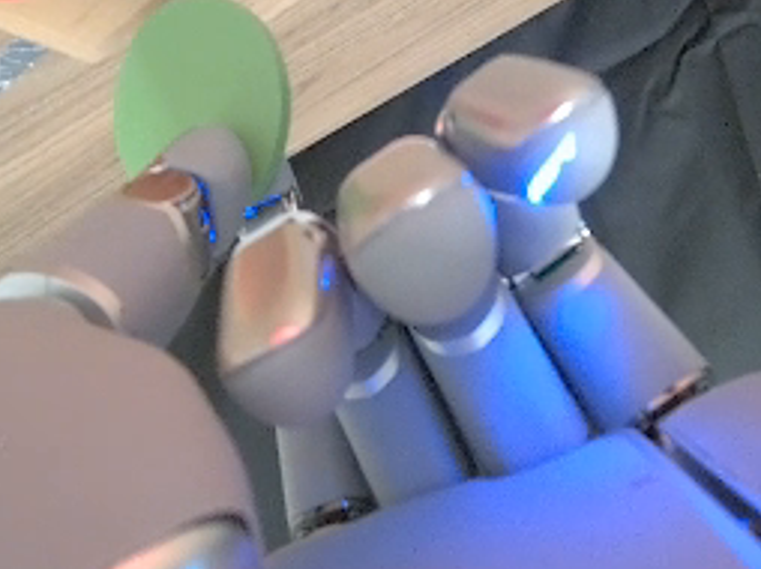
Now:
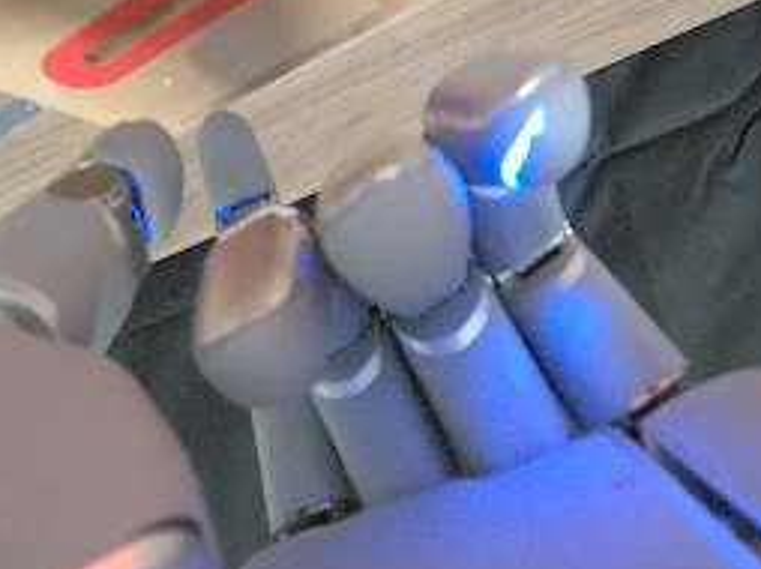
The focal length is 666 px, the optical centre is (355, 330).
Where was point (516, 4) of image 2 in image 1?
out of view
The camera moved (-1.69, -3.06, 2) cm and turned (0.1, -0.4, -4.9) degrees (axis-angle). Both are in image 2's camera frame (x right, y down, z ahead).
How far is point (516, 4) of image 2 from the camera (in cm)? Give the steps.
Match in image 1: out of view, so can't triangulate
Depth: about 35.7 cm
